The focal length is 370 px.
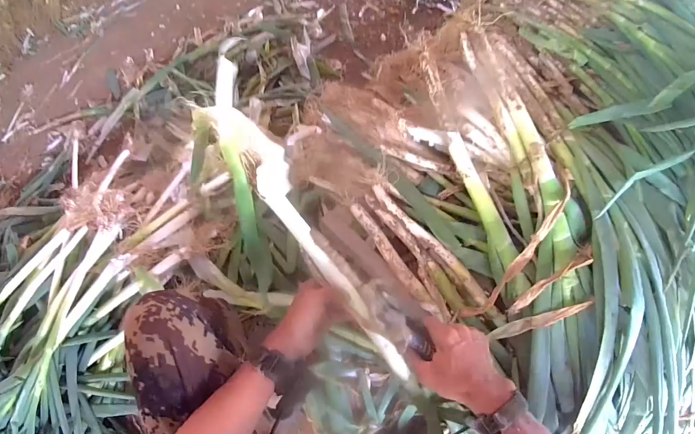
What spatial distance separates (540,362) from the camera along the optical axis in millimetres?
456

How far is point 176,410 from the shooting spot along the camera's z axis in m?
0.357

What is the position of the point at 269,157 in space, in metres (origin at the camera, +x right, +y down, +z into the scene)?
(-0.102, -0.080, 0.470)

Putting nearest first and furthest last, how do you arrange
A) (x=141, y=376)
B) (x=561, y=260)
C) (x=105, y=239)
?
(x=141, y=376) → (x=561, y=260) → (x=105, y=239)

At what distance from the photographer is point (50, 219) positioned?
0.804 metres

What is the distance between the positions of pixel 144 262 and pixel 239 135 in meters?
0.415

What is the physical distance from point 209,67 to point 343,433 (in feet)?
4.034

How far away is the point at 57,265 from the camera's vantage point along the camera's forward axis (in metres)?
0.613

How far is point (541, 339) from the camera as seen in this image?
0.456m

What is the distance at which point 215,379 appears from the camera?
0.413 metres

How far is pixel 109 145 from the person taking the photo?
101.5 cm

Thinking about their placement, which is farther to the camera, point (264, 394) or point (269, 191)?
point (269, 191)

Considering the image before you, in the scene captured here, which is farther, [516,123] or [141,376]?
[516,123]

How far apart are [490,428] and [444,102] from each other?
1.572 ft

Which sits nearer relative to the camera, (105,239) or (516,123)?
(516,123)

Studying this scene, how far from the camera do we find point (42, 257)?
636 mm

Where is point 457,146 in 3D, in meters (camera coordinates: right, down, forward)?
(0.170, -0.111, 0.543)

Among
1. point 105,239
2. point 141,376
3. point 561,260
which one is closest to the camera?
point 141,376

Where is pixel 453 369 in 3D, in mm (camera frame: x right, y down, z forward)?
(125, 174, 383)

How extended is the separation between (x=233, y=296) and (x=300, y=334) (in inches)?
17.39

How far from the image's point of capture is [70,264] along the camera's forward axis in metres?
0.625

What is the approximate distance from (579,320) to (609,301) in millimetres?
58

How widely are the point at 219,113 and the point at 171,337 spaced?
27.4 centimetres
